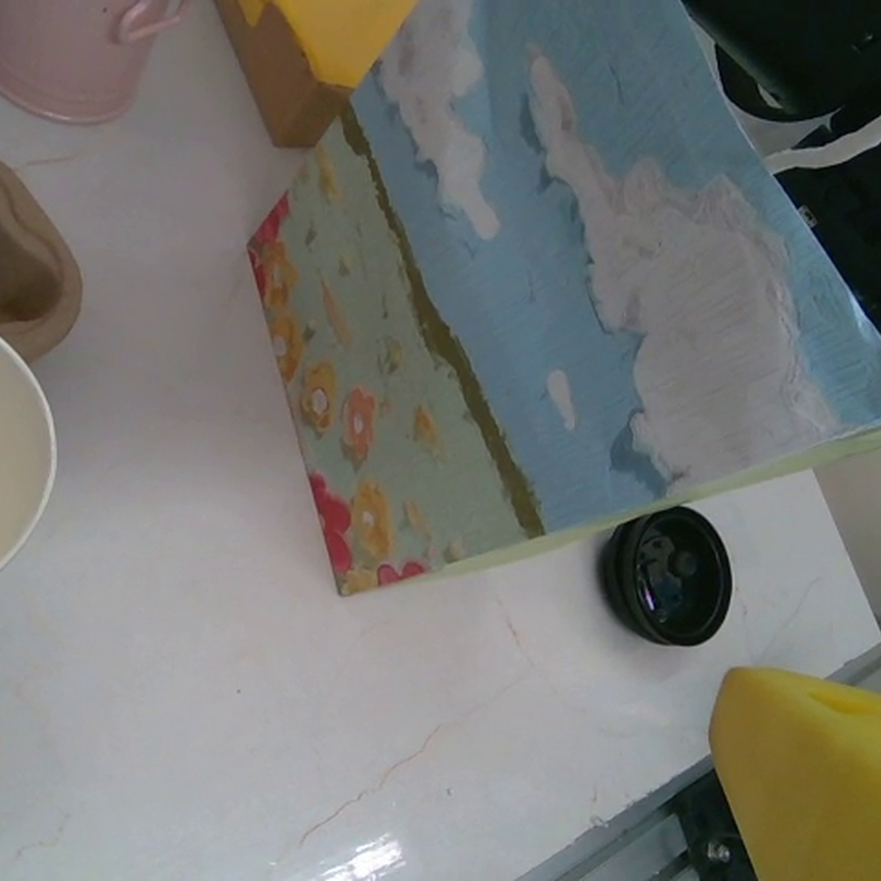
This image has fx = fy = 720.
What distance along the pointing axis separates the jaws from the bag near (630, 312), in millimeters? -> About 129 mm.
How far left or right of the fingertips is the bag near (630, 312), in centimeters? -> Best guess: 8.0 cm to the right.
